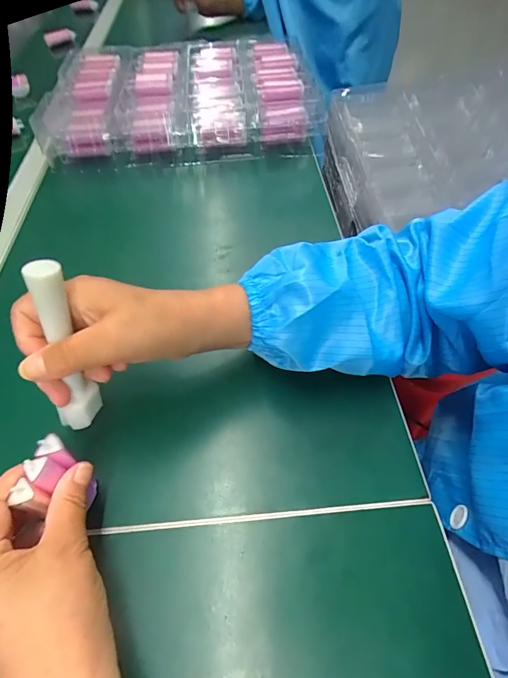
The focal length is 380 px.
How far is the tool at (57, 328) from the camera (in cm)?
25.0
